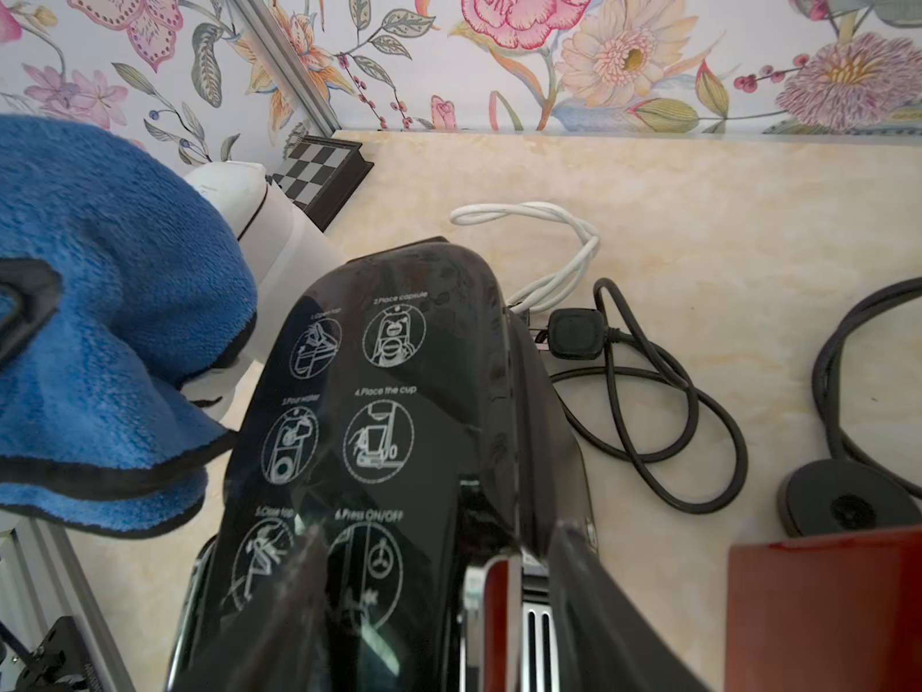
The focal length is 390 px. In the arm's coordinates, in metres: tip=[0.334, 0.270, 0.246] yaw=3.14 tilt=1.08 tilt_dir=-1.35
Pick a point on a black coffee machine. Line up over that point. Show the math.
Black coffee machine: pixel (406, 488)
Spot straight below the gripper: (440, 552)
Gap right in the image ≈ -0.005 m
Gap up in the image ≈ 0.012 m
Image right, in the arm's axes = (cos(yaw), sin(yaw)) = (cos(3.14), sin(3.14)) = (-1.000, 0.002)
Image up, in the arm's axes = (-sin(yaw), cos(yaw)) = (-0.002, -1.000)
Move = gap right · image right + gap up · image up = -0.005 · (-1.000, 0.002) + 0.012 · (-0.002, -1.000) = (0.005, -0.012) m
Target = tip + move = (0.334, 0.270) + (0.005, -0.012) = (0.339, 0.258) m
Length of the move = √(0.005² + (-0.012)²) = 0.013 m
Lined up before moving (within 0.02 m)? 0.013 < 0.02, so yes
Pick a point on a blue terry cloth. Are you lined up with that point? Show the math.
Blue terry cloth: pixel (79, 443)
Spot straight below the gripper: (440, 552)
Gap right in the image ≈ -0.117 m
Gap up in the image ≈ 0.031 m
Image right, in the arm's axes = (cos(yaw), sin(yaw)) = (cos(3.14), sin(3.14)) = (-1.000, 0.002)
Image up, in the arm's axes = (-sin(yaw), cos(yaw)) = (-0.002, -1.000)
Move = gap right · image right + gap up · image up = -0.117 · (-1.000, 0.002) + 0.031 · (-0.002, -1.000) = (0.117, -0.031) m
Target = tip + move = (0.334, 0.270) + (0.117, -0.031) = (0.451, 0.239) m
Length of the move = √(0.117² + (-0.031)²) = 0.121 m
Lined up (within 0.02 m)? 0.121 ≥ 0.02, so no
